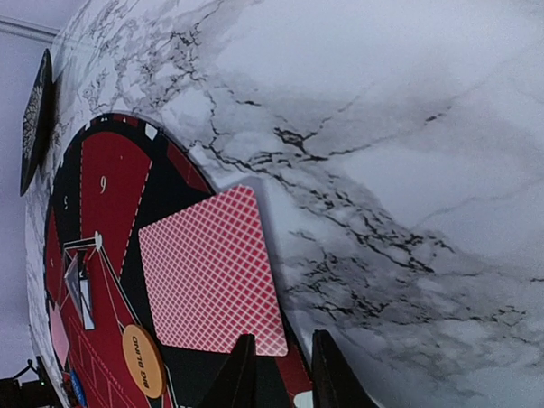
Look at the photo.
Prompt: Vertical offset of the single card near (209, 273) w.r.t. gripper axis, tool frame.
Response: Up 1 millimetre

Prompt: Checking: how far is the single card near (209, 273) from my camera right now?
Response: 125 millimetres

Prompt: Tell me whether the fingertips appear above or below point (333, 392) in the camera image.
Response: Above

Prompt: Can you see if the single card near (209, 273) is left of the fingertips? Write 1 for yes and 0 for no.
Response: 1

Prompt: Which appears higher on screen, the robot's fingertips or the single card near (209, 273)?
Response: The single card near (209, 273)

